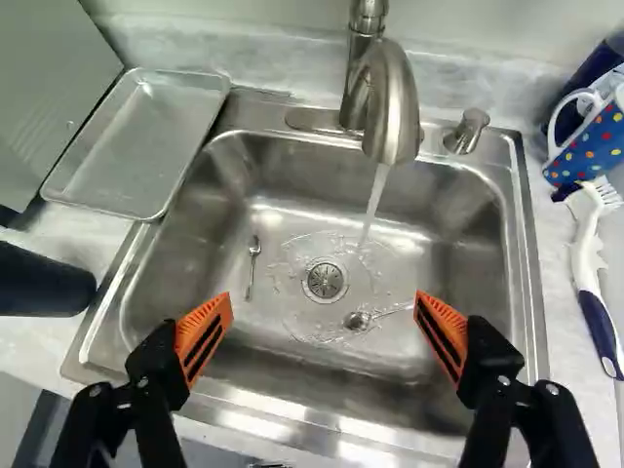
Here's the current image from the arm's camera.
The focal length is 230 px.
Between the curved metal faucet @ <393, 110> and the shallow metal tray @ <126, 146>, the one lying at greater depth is the shallow metal tray.
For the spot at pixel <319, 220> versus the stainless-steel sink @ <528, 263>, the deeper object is the spot at pixel <319, 220>.
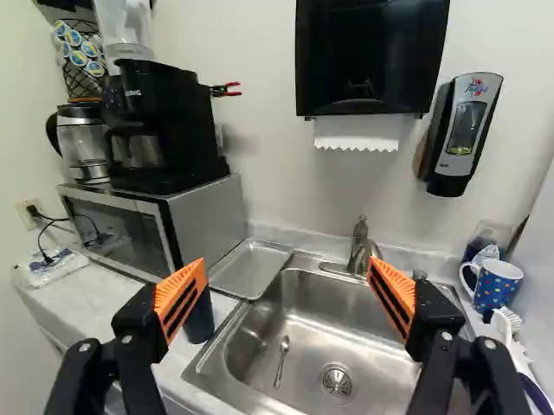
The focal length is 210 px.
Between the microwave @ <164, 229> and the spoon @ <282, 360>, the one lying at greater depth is the spoon.
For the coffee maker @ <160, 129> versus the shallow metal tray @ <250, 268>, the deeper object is the shallow metal tray.
